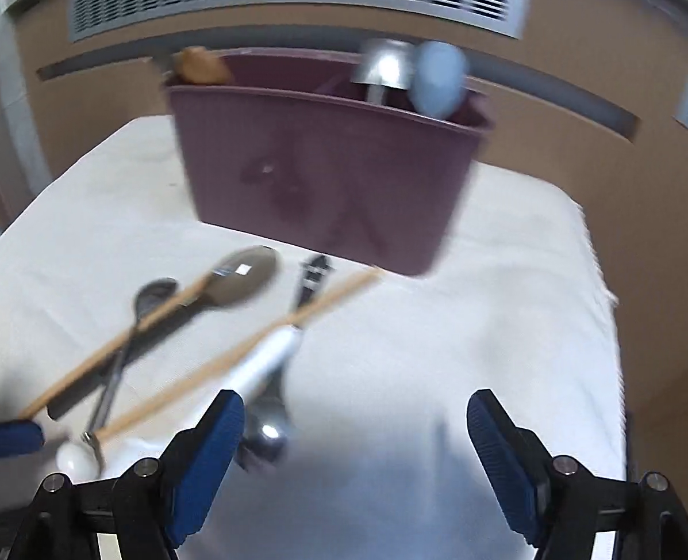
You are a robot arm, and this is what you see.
How far apart, point to point, are the spot at (106, 170) and the spot at (405, 414) (inches)? Just the number.

14.1

Locate a steel spoon and estimate the distance from the camera (inches).

(266, 426), 5.7 inches

So how far is the spot at (296, 342) from the maroon utensil caddy at pixel (330, 178) (inches)? Just the number.

3.5

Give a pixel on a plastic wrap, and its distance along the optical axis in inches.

Can't see any plastic wrap

Please report the distance between the lens and the spot at (411, 256). I need it in inches. Just the number.

8.2

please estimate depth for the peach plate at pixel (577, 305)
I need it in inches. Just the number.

Peach plate not found

